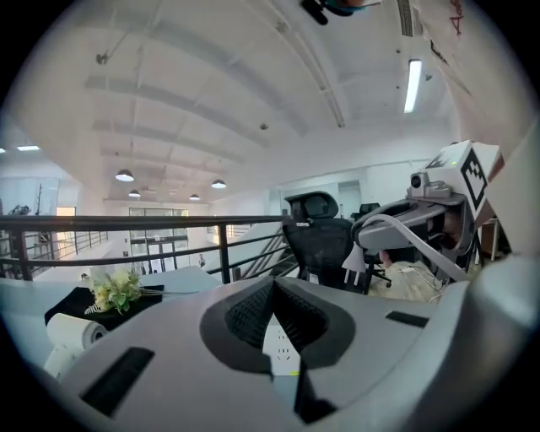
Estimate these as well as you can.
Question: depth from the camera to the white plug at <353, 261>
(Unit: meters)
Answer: 0.130 meters.

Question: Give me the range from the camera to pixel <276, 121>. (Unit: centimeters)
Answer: 330.9 centimeters.

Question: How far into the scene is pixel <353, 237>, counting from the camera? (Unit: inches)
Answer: 5.2 inches.

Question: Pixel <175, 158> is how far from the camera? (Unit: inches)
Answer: 168.7 inches.

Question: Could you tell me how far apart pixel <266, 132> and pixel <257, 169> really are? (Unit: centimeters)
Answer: 147.9 centimeters.

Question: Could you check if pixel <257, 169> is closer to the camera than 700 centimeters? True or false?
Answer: True.

